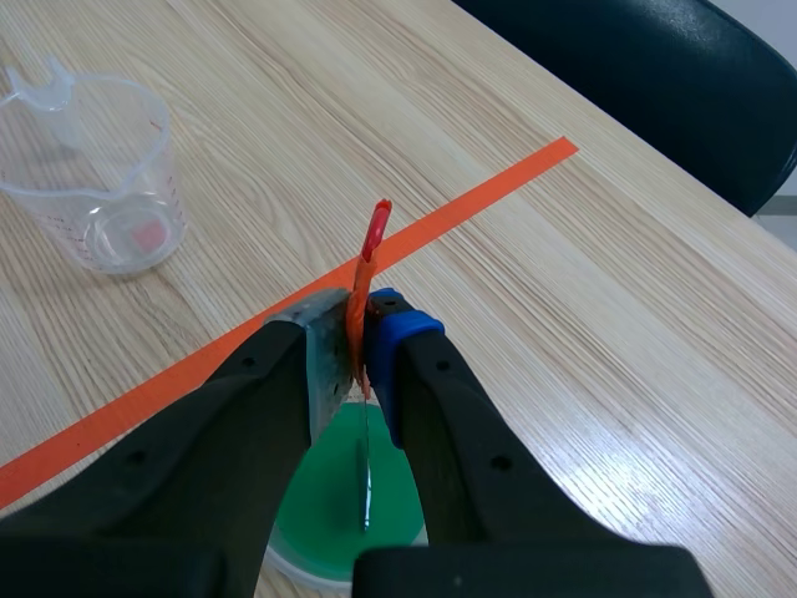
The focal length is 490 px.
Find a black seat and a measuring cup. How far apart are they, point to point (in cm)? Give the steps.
Black seat: pixel (688, 77), depth ~ 43.7 cm
Measuring cup: pixel (87, 165), depth ~ 34.3 cm
Gap across the image ~ 49.4 cm
Depth gap = 43.7 - 34.3 = 9.4 cm
Total distance = sqrt(gap across the image**2 + depth gap**2) = sqrt(49.4**2 + 9.4**2) = 50.3 cm
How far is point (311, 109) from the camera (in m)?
0.41
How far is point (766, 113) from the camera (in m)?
0.40
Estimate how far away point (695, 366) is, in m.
0.32
